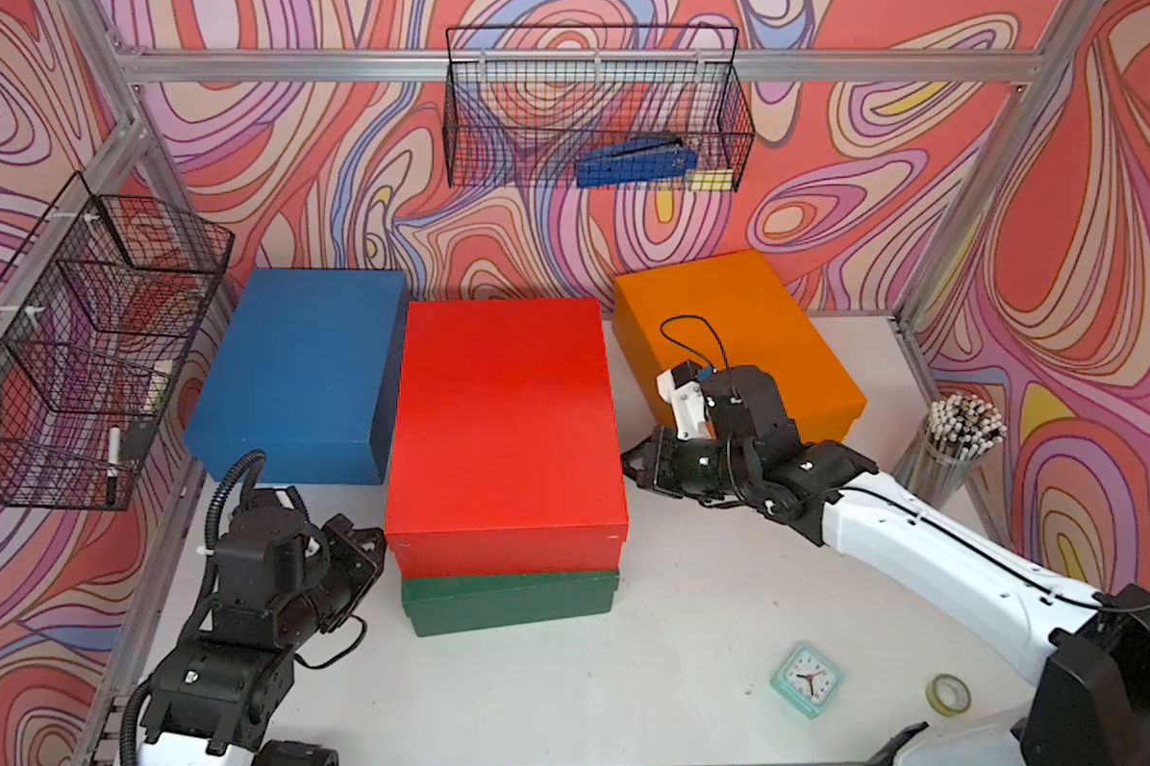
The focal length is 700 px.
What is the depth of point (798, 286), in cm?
123.4
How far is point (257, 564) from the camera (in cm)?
52.5
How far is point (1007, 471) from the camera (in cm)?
101.9
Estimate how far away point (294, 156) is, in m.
1.031
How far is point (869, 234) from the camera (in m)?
1.150
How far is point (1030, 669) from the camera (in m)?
0.453
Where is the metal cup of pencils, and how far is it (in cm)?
(960, 429), 85.5 cm
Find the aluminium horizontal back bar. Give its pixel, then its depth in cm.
(1004, 68), 91.7 cm
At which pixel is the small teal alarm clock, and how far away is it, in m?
(803, 679), 0.824 m
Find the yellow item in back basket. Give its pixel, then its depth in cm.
(702, 180), 85.7 cm
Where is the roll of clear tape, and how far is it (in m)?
(949, 695), 0.836 m
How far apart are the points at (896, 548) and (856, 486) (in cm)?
6.3
